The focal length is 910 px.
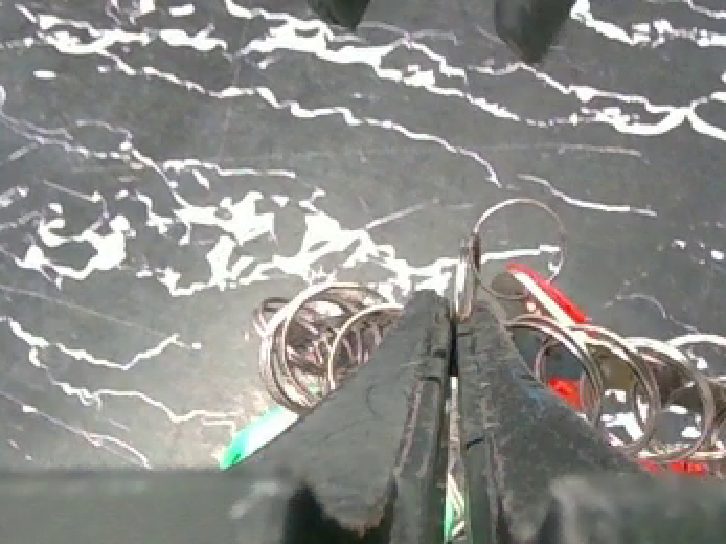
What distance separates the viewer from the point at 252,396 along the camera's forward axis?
31.1cm

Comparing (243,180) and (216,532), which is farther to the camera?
(243,180)

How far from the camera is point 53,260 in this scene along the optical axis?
0.36 m

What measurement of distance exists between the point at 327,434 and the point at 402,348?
2.8cm

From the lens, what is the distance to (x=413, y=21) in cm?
40.6

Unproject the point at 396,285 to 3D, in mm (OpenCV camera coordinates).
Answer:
(13, 4, 325)

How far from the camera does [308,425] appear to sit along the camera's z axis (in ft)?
0.30

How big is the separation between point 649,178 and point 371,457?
0.28 m

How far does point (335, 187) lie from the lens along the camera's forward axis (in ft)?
1.17

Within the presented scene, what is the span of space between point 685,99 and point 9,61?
0.31 metres

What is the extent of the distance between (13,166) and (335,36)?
148mm

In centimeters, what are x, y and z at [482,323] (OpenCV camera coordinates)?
(1.7, 0.7, 12.8)

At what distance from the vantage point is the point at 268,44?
16.28 inches

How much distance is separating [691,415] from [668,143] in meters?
0.11

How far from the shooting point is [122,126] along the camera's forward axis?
0.40 m

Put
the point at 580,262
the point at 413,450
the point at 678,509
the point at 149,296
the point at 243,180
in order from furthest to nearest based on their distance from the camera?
the point at 243,180 > the point at 149,296 > the point at 580,262 > the point at 413,450 > the point at 678,509

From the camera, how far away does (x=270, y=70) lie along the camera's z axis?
1.322 ft

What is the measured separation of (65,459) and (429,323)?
0.22 meters

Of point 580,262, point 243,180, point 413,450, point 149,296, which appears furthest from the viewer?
point 243,180

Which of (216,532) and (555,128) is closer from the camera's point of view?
(216,532)

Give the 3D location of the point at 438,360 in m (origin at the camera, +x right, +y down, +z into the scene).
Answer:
(0.010, 0.011, 0.115)

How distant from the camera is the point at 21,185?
388mm

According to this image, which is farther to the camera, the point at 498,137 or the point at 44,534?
the point at 498,137
